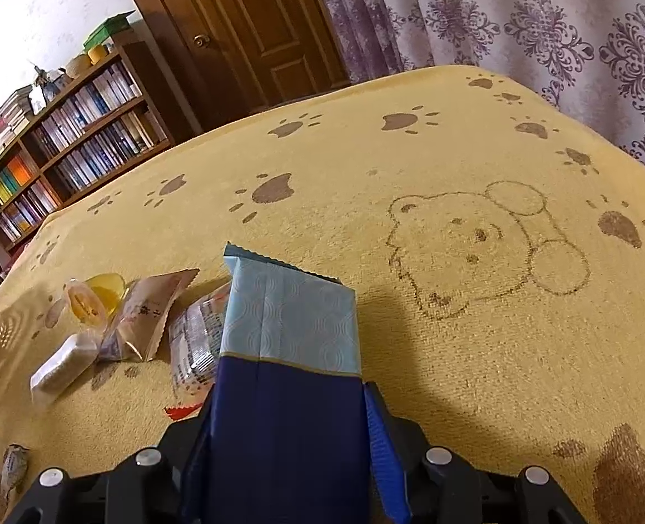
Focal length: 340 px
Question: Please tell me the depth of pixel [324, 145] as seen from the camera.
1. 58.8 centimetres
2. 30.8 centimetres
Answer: 2. 30.8 centimetres

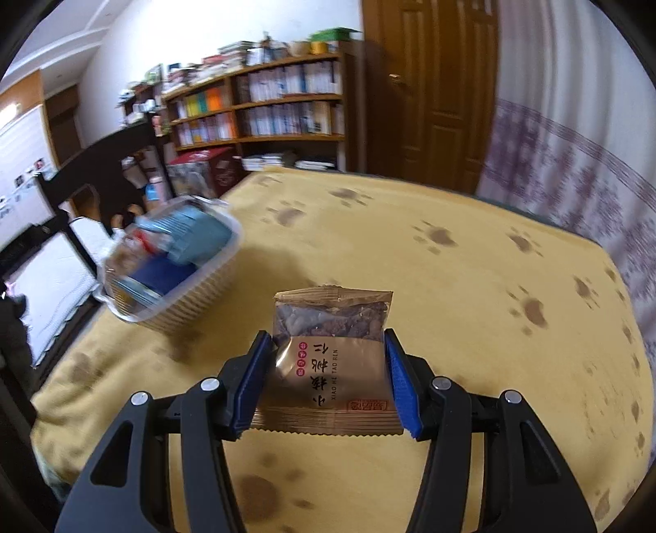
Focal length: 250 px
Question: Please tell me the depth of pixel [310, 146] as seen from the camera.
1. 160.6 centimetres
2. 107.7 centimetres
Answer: 1. 160.6 centimetres

